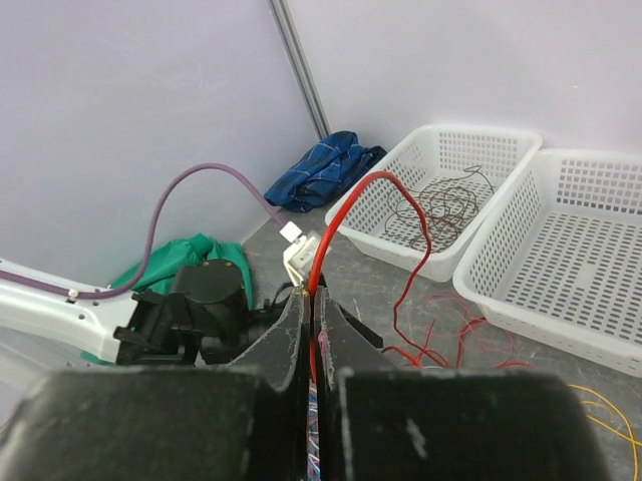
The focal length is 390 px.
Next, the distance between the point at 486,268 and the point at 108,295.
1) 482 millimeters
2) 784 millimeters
1) 482 millimeters

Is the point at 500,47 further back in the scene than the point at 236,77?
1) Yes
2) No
2) No

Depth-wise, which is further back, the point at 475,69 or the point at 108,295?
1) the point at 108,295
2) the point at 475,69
2) the point at 475,69

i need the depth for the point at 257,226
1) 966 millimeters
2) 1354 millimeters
1) 966 millimeters

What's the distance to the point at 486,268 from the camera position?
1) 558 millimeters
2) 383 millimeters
1) 558 millimeters

